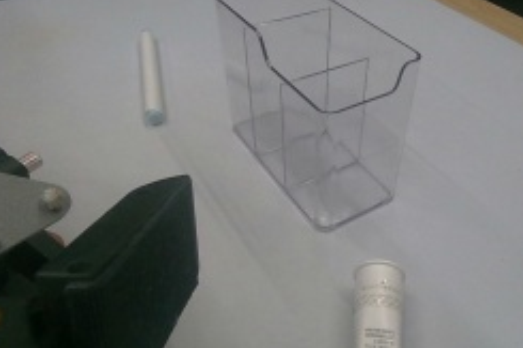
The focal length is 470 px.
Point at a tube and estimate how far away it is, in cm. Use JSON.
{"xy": [374, 342], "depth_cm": 20.3}
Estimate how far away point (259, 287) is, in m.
0.248
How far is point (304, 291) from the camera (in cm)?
24.7
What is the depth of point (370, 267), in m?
0.231
